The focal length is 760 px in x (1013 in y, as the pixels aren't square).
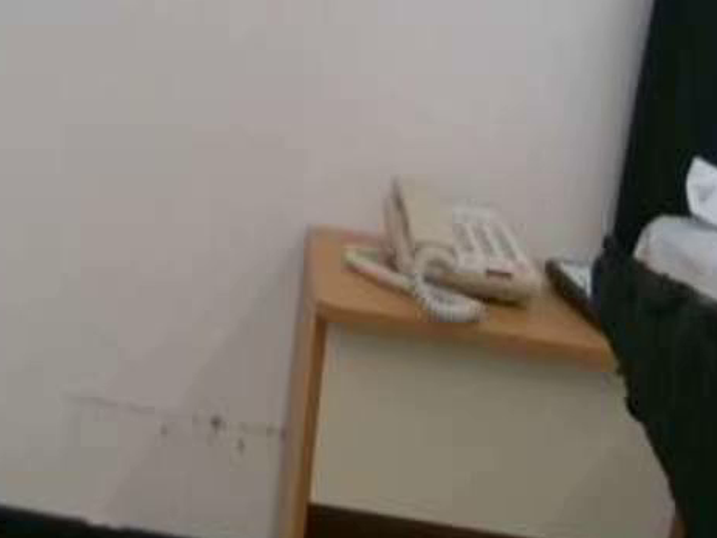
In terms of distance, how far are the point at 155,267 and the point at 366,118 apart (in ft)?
1.154

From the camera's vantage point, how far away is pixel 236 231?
43.92 inches

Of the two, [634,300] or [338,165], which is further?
[338,165]

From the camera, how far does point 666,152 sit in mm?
1113

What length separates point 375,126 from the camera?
3.642 ft

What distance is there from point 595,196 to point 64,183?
2.547 ft

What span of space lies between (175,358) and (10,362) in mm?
262

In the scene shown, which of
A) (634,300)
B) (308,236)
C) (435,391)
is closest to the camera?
(634,300)

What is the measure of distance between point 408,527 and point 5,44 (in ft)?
2.633

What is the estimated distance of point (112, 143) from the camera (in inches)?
42.16

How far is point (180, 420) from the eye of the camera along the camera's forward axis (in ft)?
3.808

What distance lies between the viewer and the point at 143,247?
1103mm

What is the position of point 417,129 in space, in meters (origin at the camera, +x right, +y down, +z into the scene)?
(0.079, -0.150, 1.118)

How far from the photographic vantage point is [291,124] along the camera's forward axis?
109.6 cm

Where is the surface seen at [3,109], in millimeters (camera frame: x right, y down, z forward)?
(-518, -177, 1043)

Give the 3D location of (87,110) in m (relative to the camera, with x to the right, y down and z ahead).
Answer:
(-0.395, -0.174, 1.059)

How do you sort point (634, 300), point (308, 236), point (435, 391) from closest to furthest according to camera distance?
point (634, 300)
point (435, 391)
point (308, 236)

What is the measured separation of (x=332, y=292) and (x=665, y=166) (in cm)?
53.9

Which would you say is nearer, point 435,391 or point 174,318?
point 435,391

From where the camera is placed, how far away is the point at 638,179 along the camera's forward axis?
3.689ft

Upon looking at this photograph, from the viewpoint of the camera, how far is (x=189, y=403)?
115.7 centimetres

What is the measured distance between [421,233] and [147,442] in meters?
0.542

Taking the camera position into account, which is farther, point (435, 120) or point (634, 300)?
point (435, 120)
